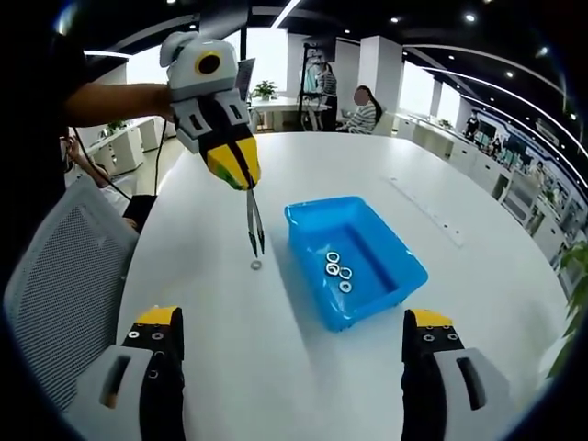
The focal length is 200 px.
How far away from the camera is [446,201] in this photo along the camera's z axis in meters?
0.415

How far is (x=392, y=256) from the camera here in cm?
22.6

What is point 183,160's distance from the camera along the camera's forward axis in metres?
0.538

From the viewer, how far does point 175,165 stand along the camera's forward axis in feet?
1.655

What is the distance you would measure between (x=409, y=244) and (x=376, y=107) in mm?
2077

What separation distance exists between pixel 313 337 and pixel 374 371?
0.077 m

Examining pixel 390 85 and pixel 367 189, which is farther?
pixel 390 85

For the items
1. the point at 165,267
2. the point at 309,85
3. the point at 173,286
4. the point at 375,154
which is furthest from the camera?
the point at 309,85

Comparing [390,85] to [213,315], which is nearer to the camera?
[213,315]

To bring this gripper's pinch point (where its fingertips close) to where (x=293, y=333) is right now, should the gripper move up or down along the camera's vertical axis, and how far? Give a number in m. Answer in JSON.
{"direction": "down", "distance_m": 0.051}

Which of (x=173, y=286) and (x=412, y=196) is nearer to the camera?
(x=173, y=286)

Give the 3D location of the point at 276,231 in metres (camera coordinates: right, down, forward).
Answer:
(-0.029, 0.011, 0.299)

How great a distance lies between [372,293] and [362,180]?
314mm

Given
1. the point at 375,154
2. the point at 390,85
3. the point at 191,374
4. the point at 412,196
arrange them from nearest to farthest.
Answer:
1. the point at 191,374
2. the point at 412,196
3. the point at 375,154
4. the point at 390,85

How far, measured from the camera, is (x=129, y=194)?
0.721m

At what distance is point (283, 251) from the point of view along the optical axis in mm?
269

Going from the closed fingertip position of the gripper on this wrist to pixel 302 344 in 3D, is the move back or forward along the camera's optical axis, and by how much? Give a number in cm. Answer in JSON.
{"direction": "forward", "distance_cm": 4.5}

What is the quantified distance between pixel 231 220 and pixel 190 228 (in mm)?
73

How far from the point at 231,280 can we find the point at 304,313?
9.7 cm

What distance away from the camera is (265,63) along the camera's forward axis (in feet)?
9.595

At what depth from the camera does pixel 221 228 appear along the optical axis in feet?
0.980

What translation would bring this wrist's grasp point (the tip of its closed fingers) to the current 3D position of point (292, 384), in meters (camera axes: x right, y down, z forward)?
(-0.006, 0.088, 0.011)

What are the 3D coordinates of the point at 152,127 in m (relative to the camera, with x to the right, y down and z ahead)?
(-2.792, -1.921, 2.705)

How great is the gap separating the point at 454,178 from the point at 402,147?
0.313 m

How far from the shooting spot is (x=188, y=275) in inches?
8.86

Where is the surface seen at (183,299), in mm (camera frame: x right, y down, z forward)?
(-136, 91, 197)

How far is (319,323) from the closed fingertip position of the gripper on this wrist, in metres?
0.081
